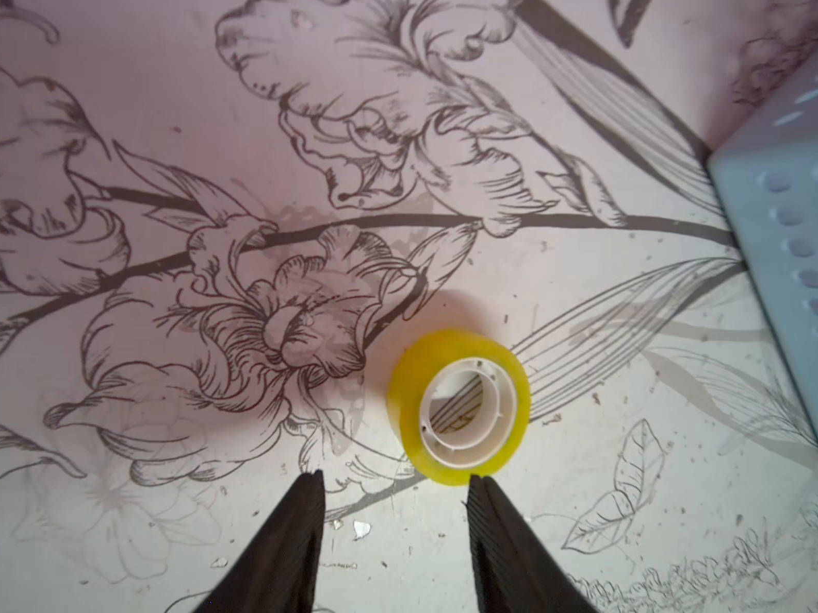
is the claw on the left of the small yellow tape roll?
[A] No
[B] Yes
[B]
which way does the small yellow tape roll need to move to get to the light blue storage box seen at x=801, y=178? left or right?
[A] right
[B] left
[A]
Which way does the light blue storage box seen at x=801, y=178 have to go in the picture to reach the small yellow tape roll? Up or down?
[A] down
[B] up
[A]
